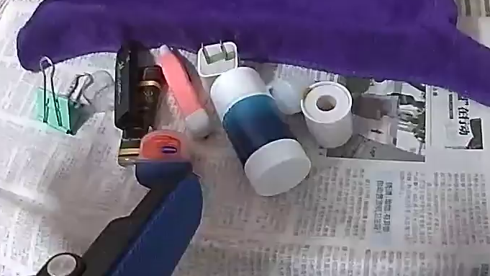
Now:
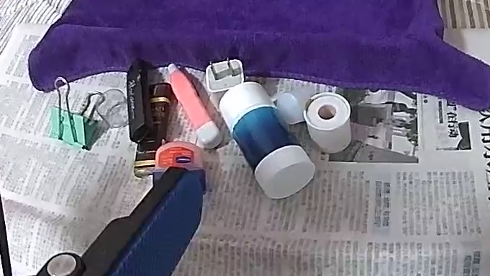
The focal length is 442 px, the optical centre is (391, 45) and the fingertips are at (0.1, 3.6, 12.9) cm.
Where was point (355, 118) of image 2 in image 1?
[357, 110]
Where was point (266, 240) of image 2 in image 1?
[254, 242]
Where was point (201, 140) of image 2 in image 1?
[190, 129]
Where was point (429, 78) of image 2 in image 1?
[439, 70]
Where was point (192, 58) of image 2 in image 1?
[185, 40]
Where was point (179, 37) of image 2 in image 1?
[173, 19]
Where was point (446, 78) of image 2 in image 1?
[458, 70]
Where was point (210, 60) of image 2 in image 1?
[203, 42]
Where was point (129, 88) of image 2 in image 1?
[118, 71]
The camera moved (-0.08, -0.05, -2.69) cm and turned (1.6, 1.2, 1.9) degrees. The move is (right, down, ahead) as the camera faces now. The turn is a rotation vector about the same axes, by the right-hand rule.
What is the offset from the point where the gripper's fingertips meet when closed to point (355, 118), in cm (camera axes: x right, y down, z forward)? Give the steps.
Match in image 1: (357, 110)
Lens distortion: small
Without the rotation = (357, 110) rotated by (-1.6, -1.2, -1.9) degrees = (350, 124)
Parallax in y = 124 - 118 = 6 px, too small to triangulate
Estimated depth ≈ 30.9 cm
Right of the camera = (x - centre x) * depth / focal length = (355 - 391) * 30.9 / 442 = -2.5 cm
Down from the camera = (y - centre y) * depth / focal length = (118 - 45) * 30.9 / 442 = 5.1 cm
From the fingertips = (right, down, depth) - fingertips = (-2.5, 5.1, 30.9) - (0.1, 3.6, 12.9) = (-2.6, 1.5, 18.0) cm
Between the fingers? no
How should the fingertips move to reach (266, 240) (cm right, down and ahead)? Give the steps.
Match in image 1: (254, 242)
Lens distortion: large, but it has little effect on this depth
Without the rotation = (254, 242) rotated by (-1.6, -1.2, -1.9) degrees = (249, 263)
Parallax in y = 263 - 240 = 23 px
Pixels from centre = 263 - 45 = 218 px
Depth = (focal length * move down - pixels from centre * move ahead) / parallax = (442 * (-0.05) - 218 * (-2.69)) / 23 = (-22.1 - (-586.42)) / 23 = 564.32 / 23 = 24.5 cm
Right of the camera ≈ -7.6 cm
Down from the camera ≈ 11.9 cm
From the fingertips = (right, down, depth) - fingertips = (-7.6, 11.9, 24.5) - (0.1, 3.6, 12.9) = (-7.7, 8.3, 11.6) cm
Between the fingers? no
